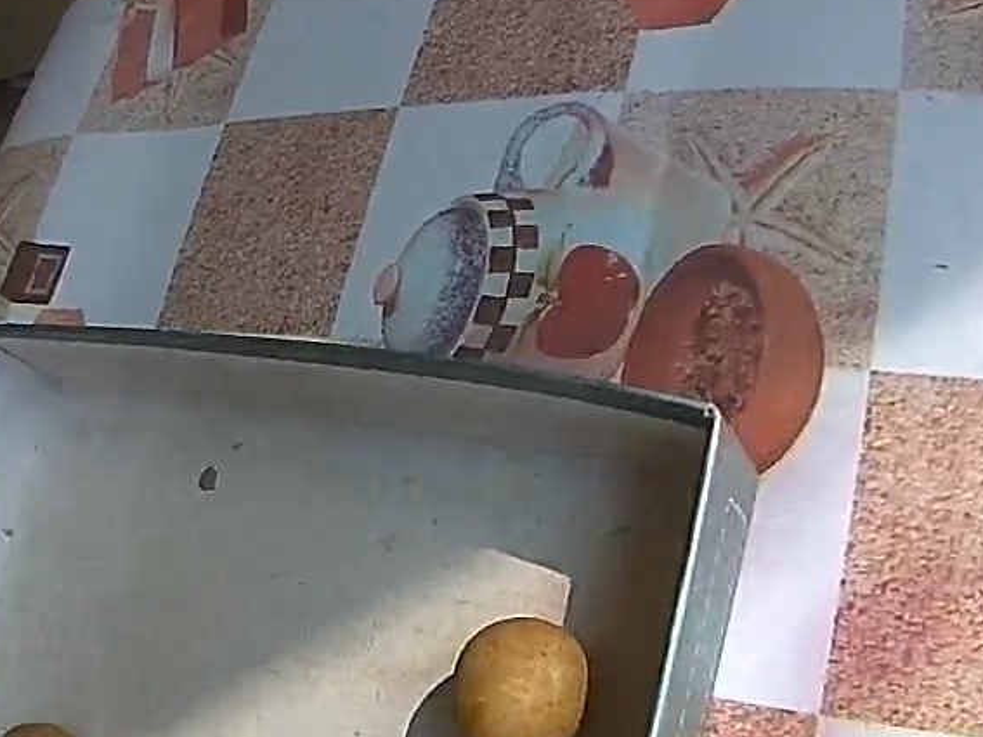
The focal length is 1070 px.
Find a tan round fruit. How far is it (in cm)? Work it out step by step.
Position in the image: (524, 673)
Edge pixels: (453, 695), (585, 695)
Size in the image = 585 − 453 = 132 px
Actual size ≈ 2.3 cm
Depth = focal length × actual size / size in the image = 1070 × 2.3 / 132 = 18.6 cm
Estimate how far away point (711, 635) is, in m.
0.183
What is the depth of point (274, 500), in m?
0.236
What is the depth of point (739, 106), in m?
0.227
